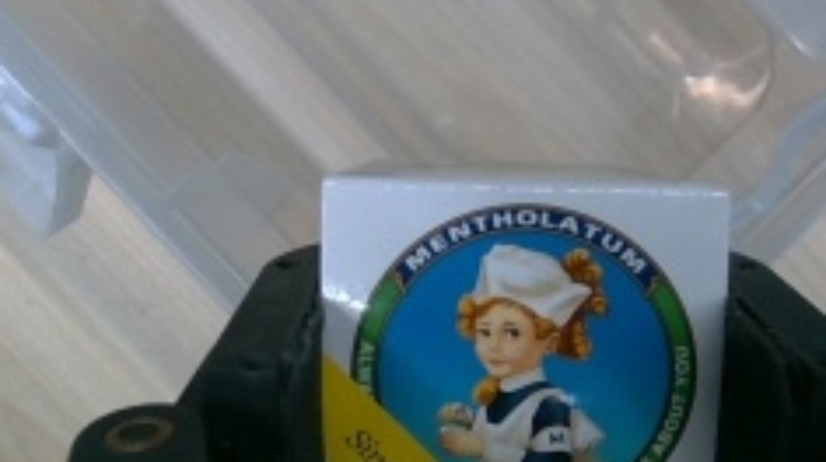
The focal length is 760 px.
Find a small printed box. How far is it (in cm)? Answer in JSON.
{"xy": [523, 288], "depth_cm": 8.5}
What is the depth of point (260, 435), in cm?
7.2
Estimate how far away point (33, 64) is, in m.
0.168
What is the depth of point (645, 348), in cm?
8.6
